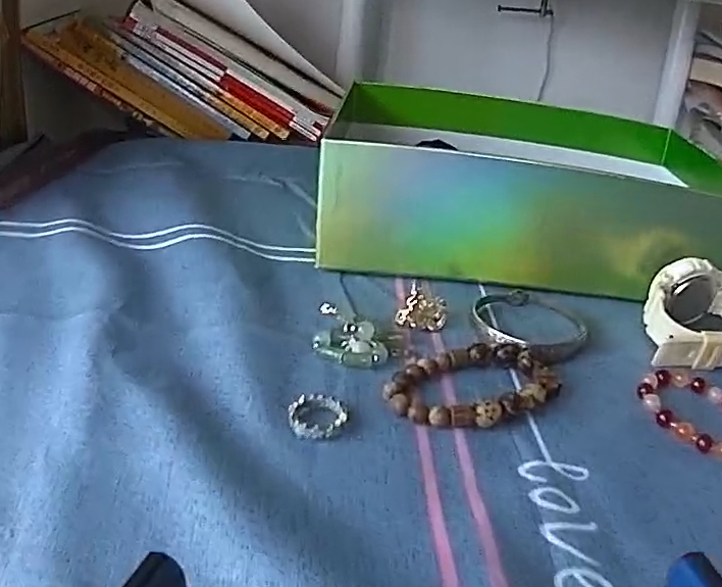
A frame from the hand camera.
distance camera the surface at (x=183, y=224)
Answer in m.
0.387

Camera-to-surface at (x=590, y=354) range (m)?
0.289

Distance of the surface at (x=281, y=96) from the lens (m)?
0.544

